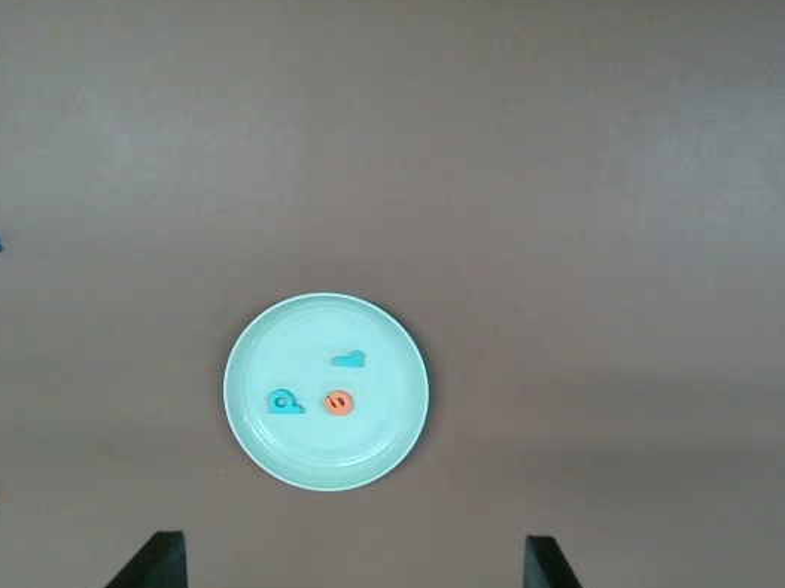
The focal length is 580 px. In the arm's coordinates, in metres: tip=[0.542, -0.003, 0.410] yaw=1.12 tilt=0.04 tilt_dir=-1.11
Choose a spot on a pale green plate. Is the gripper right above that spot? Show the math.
Pale green plate: at (309, 329)
Going straight down, the gripper lands at: (393, 339)
Error right in the picture ≈ -0.082 m
Error up in the picture ≈ 0.009 m
Picture right, in the arm's axes = (cos(yaw), sin(yaw)) = (cos(1.12), sin(1.12)) = (0.436, 0.900)
Picture up, in the arm's axes = (-sin(yaw), cos(yaw)) = (-0.900, 0.436)
Move = error right × picture right + error up × picture up = -0.082 × (0.436, 0.900) + 0.009 × (-0.900, 0.436) = (-0.044, -0.070) m
Target = tip + move = (0.542, -0.003) + (-0.044, -0.070) = (0.498, -0.073) m
Length of the move = √((-0.044)² + (-0.070)²) = 0.083 m
Lined up (within 0.02 m)? 0.083 ≥ 0.02, so no
